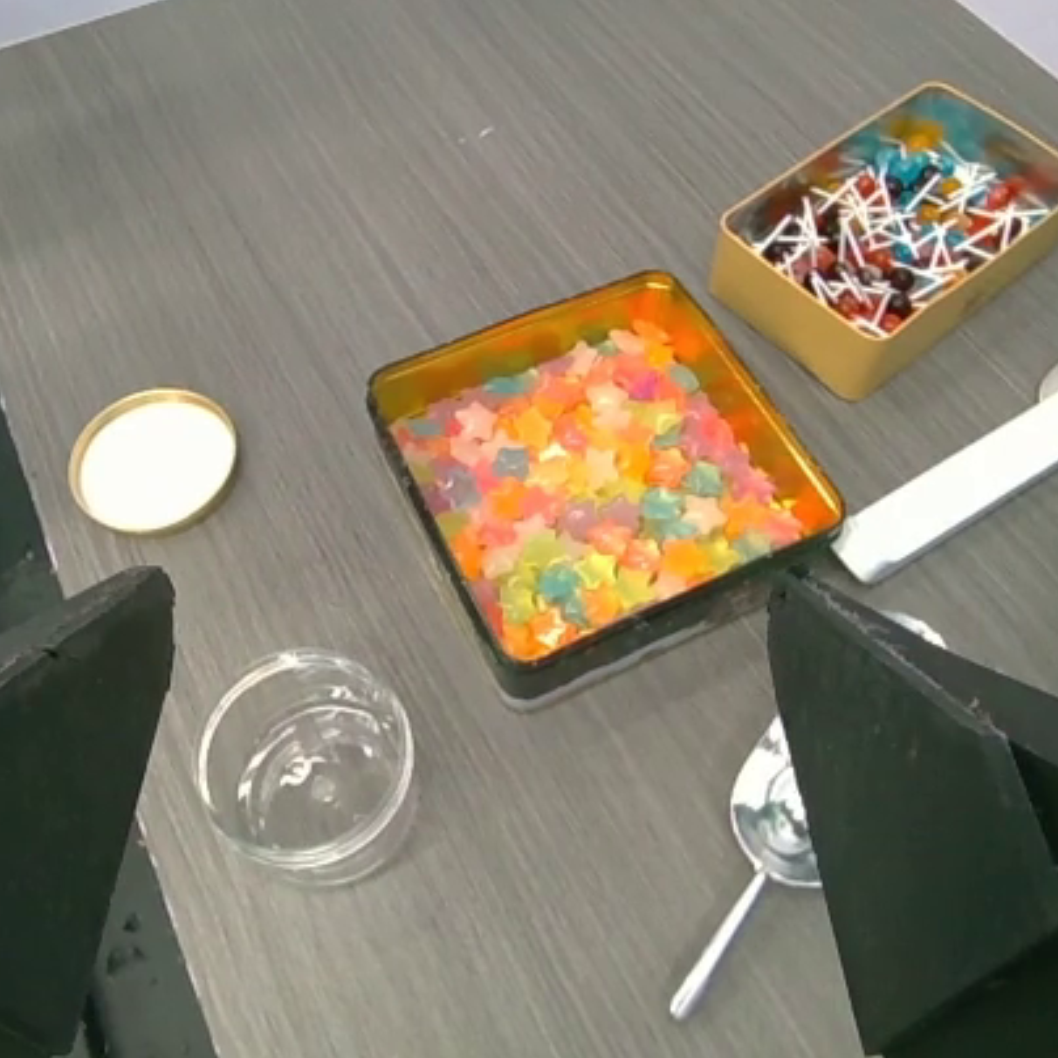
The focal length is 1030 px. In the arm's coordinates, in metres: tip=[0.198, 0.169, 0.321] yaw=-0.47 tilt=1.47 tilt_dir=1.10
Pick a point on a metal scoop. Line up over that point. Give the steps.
Metal scoop: pixel (771, 831)
Where the gripper would land: (473, 956)
Error right in the image ≈ 0.118 m
Error up in the image ≈ 0.042 m
Image right, in the arm's axes = (cos(yaw), sin(yaw)) = (cos(-0.47), sin(-0.47)) = (0.892, -0.453)
Image up, in the arm's axes = (-sin(yaw), cos(yaw)) = (0.453, 0.892)
Move = error right × image right + error up × image up = 0.118 × (0.892, -0.453) + 0.042 × (0.453, 0.892) = (0.124, -0.016) m
Goal = tip + move = (0.198, 0.169) + (0.124, -0.016) = (0.322, 0.153) m
Length of the move = √(0.124² + (-0.016)²) = 0.125 m
Lined up before moving (within 0.02 m)? 0.125 ≥ 0.02, so no
